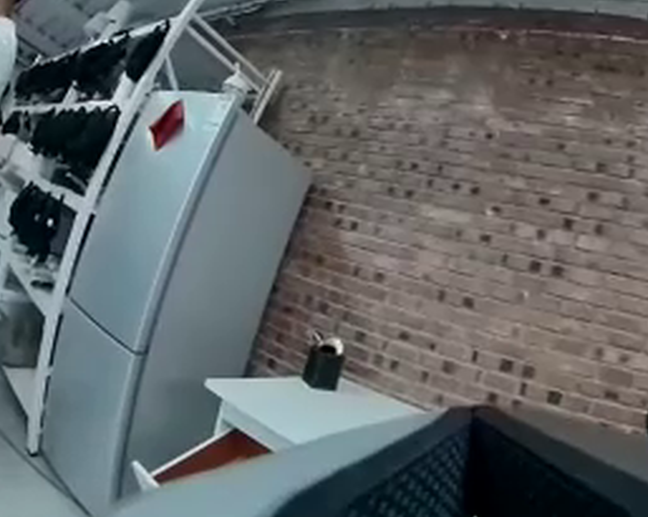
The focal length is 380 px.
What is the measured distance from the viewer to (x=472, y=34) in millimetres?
1483

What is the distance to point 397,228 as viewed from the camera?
57.49 inches

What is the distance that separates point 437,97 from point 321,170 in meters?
0.618

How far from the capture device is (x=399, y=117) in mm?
1580

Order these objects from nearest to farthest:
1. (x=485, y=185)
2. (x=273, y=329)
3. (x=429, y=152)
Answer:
(x=485, y=185) < (x=429, y=152) < (x=273, y=329)

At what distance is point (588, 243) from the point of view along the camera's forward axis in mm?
1041

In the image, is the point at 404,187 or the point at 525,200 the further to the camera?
the point at 404,187

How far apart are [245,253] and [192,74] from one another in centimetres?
92.9

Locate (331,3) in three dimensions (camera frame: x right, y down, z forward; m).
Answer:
(-0.042, -1.518, 2.054)

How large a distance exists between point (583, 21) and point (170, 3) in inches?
114.70

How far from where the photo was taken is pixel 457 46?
4.956 feet

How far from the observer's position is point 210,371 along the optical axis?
146.9 cm

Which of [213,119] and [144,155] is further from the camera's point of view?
[144,155]

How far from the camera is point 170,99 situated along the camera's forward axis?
4.591 ft

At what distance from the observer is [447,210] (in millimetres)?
1359

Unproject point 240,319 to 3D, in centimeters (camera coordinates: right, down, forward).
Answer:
(-32.6, 23.4, 154.6)

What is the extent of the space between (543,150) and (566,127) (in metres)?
0.133

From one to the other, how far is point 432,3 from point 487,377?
5.912 ft

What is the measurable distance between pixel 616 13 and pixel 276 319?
2028mm

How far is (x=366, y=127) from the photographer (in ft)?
5.466

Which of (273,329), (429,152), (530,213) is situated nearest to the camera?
(530,213)

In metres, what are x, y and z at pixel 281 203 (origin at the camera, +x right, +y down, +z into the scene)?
(-0.175, -0.219, 1.564)

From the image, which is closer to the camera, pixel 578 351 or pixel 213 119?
pixel 578 351
